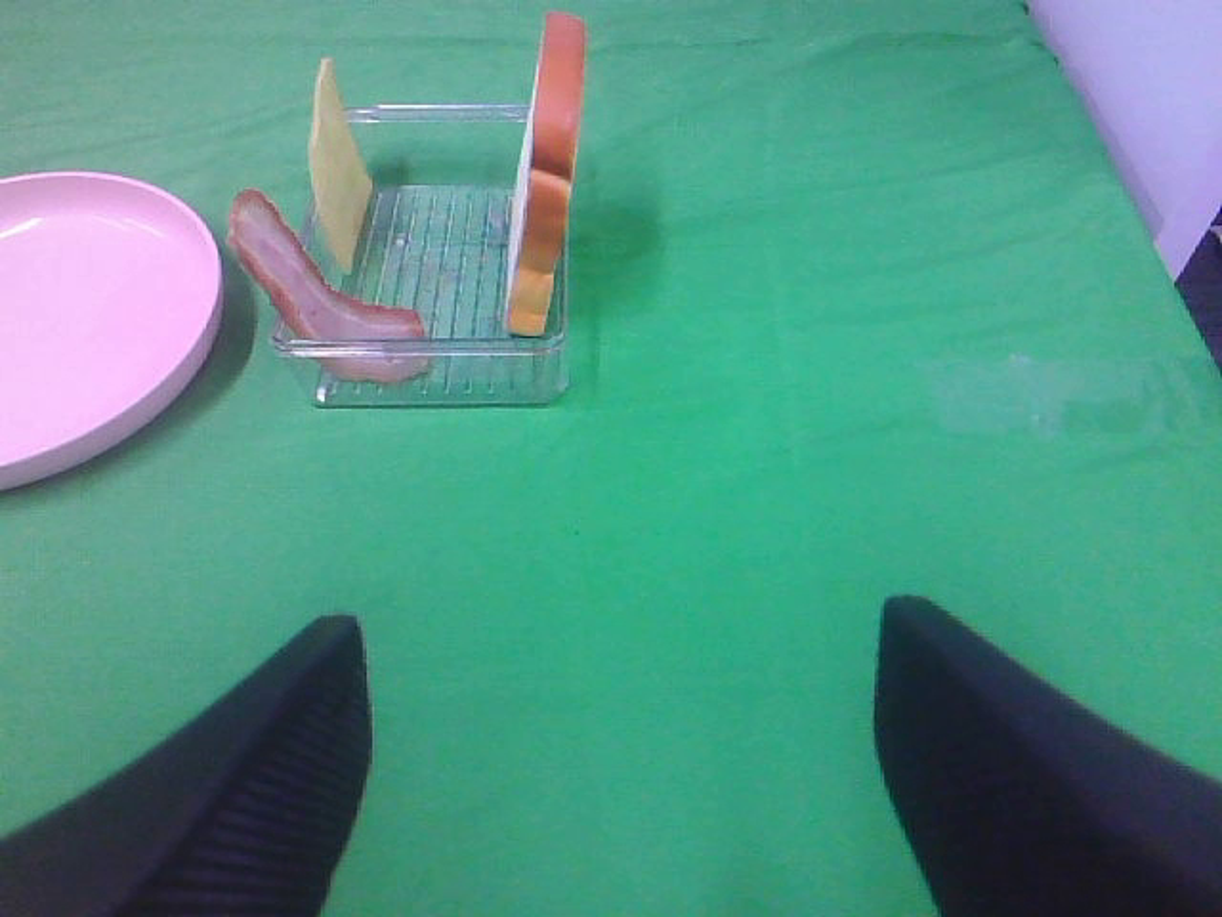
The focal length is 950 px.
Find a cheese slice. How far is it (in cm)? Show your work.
Location: (340, 180)
Endpoints: (321, 62), (354, 256)
Size in pixels = √((354 - 321)² + (256 - 62)²) = 197 px
Physical size ≈ 10.0 cm
Depth = focal length · physical size / size in pixels = 950 · 10.0 / 197 = 48.2 cm
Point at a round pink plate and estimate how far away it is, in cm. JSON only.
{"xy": [107, 262], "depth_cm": 51.9}
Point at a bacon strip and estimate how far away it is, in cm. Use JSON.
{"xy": [319, 314], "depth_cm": 44.9}
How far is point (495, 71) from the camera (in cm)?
65.4
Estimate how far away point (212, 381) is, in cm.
47.3
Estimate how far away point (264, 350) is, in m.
0.488
